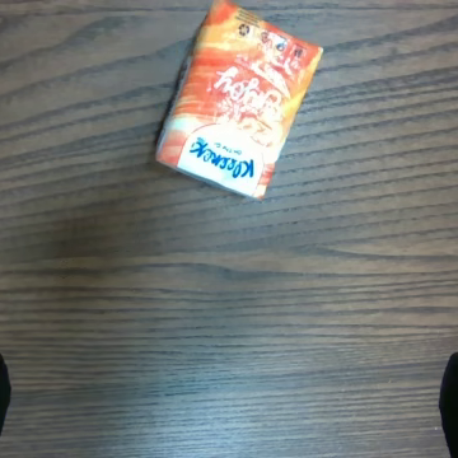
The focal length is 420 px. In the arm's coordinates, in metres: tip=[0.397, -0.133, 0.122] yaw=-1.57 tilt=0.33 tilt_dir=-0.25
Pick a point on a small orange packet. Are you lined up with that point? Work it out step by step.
Small orange packet: at (251, 64)
Spot straight below the gripper: (195, 260)
Error right in the picture ≈ 0.023 m
Error up in the picture ≈ 0.094 m
Picture right, in the arm's axes = (cos(yaw), sin(yaw)) = (cos(-1.57), sin(-1.57)) = (0.001, -1.000)
Picture up, in the arm's axes = (-sin(yaw), cos(yaw)) = (1.000, 0.001)
Move = error right * picture right + error up * picture up = 0.023 * (0.001, -1.000) + 0.094 * (1.000, 0.001) = (0.094, -0.023) m
New position = tip + move = (0.397, -0.133) + (0.094, -0.023) = (0.491, -0.156) m
Length of the move = sqrt(0.094^2 + (-0.023)^2) = 0.097 m
Lined up (within 0.02 m)? 0.097 >= 0.02, so no
